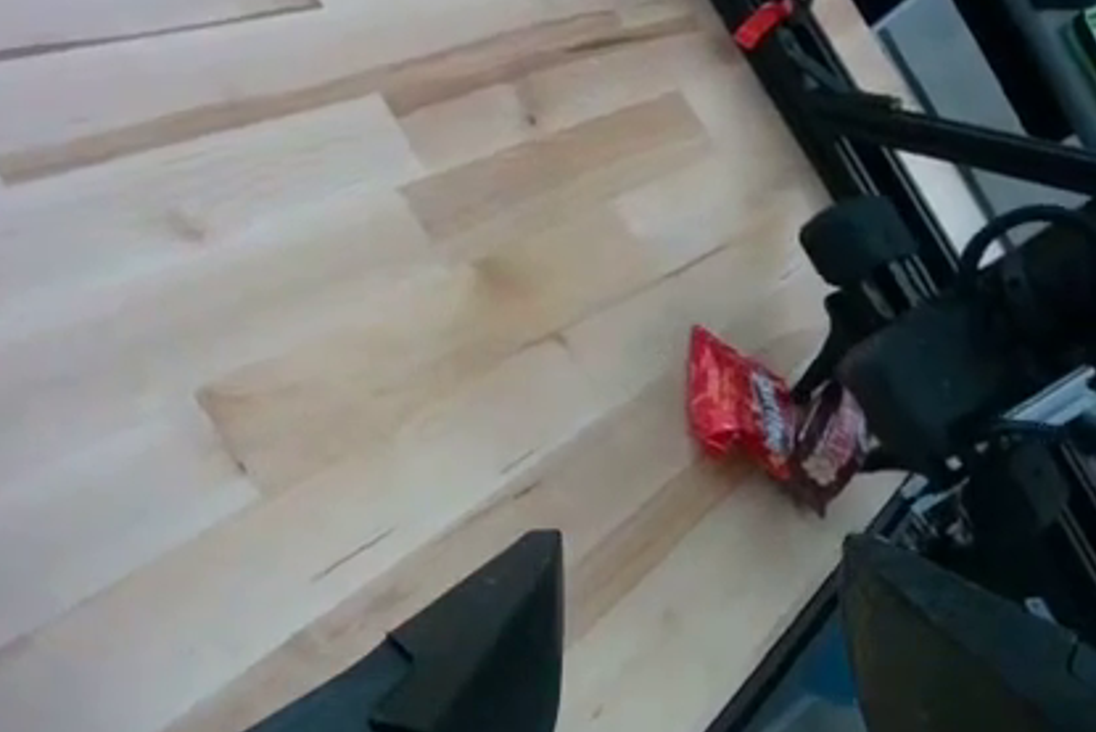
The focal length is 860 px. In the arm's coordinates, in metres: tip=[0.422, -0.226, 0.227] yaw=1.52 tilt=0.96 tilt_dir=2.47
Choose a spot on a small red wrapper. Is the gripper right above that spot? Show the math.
Small red wrapper: pixel (740, 408)
Going straight down, the gripper lands at: (213, 682)
Offset right in the image ≈ 0.223 m
Offset up in the image ≈ 0.145 m
Image right, in the arm's axes = (cos(yaw), sin(yaw)) = (cos(1.52), sin(1.52)) = (0.051, 0.999)
Image up, in the arm's axes = (-sin(yaw), cos(yaw)) = (-0.999, 0.051)
Move = offset right × image right + offset up × image up = 0.223 × (0.051, 0.999) + 0.145 × (-0.999, 0.051) = (-0.133, 0.230) m
Target = tip + move = (0.422, -0.226) + (-0.133, 0.230) = (0.289, 0.004) m
Length of the move = √((-0.133)² + 0.230²) = 0.266 m
Lined up (within 0.02 m)? 0.266 ≥ 0.02, so no
